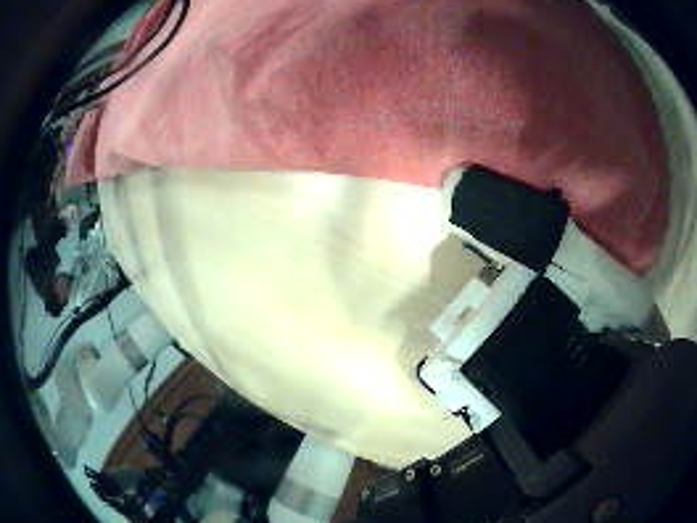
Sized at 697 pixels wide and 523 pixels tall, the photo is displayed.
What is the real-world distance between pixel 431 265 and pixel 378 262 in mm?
19

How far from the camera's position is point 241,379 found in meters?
0.214

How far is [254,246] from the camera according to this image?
96 millimetres

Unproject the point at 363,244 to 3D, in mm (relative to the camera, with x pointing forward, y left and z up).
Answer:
(73, -5, 6)

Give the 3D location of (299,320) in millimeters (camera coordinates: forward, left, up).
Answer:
(107, 28, -33)

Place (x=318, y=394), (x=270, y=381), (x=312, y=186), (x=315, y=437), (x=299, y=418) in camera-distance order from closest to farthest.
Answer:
1. (x=312, y=186)
2. (x=318, y=394)
3. (x=270, y=381)
4. (x=299, y=418)
5. (x=315, y=437)

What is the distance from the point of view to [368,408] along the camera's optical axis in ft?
0.422

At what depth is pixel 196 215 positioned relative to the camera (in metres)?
0.106

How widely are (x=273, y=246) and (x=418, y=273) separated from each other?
2.56 inches

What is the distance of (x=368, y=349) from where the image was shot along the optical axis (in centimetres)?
9.7

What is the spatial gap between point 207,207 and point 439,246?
119 mm

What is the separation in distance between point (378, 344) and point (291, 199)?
0.077 meters

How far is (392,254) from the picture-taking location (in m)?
0.070

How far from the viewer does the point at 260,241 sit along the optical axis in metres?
0.093

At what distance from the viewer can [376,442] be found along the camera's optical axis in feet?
0.544

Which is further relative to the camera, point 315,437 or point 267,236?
point 315,437

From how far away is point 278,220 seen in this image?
83 mm

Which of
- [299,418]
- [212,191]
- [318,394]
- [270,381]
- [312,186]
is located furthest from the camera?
[299,418]

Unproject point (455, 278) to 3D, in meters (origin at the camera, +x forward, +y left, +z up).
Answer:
(0.064, -0.038, -0.006)

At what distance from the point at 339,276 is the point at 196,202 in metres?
0.098

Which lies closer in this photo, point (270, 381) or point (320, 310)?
point (320, 310)

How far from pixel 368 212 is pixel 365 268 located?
22 millimetres

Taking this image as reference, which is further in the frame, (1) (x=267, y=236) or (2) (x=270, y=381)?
(2) (x=270, y=381)
